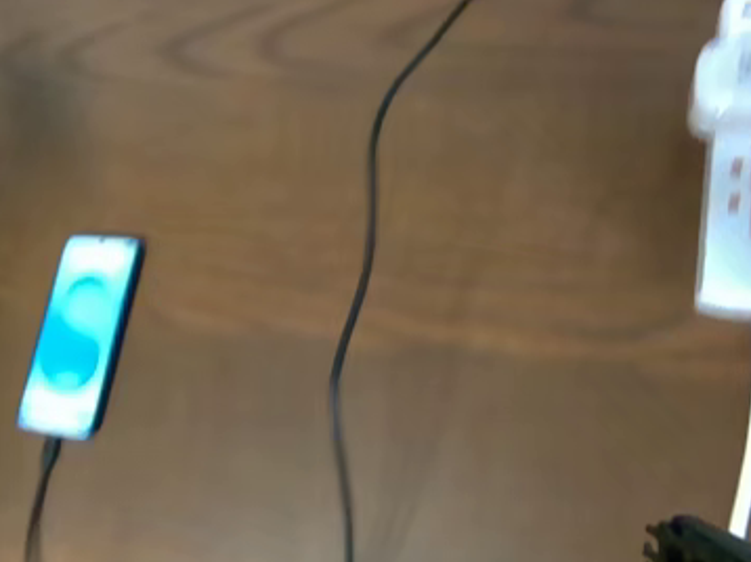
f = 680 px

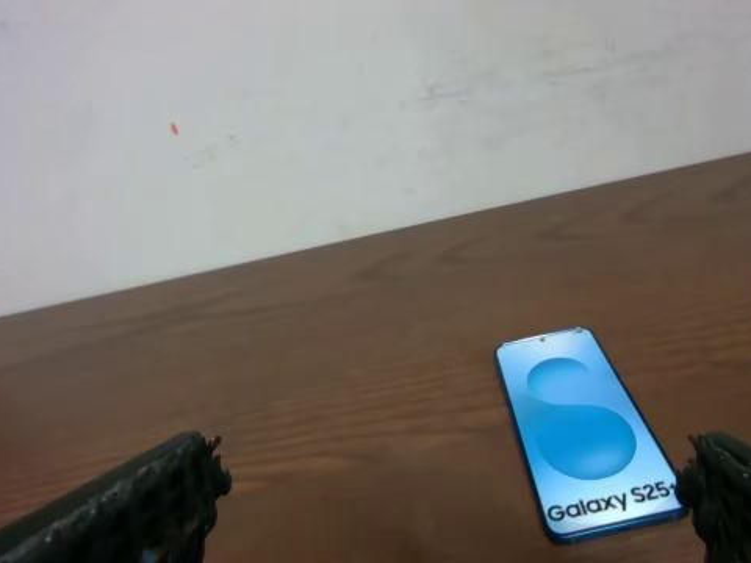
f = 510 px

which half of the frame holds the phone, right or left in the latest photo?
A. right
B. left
A. right
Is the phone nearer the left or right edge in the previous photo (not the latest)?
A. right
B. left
B. left
